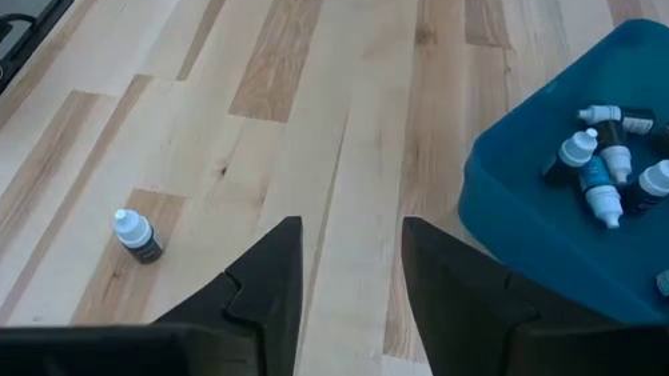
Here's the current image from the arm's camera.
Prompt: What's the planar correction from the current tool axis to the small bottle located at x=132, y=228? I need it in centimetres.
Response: 10.9 cm to the left, 6.4 cm down.

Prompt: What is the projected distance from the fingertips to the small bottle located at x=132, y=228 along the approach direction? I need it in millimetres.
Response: 114 mm.

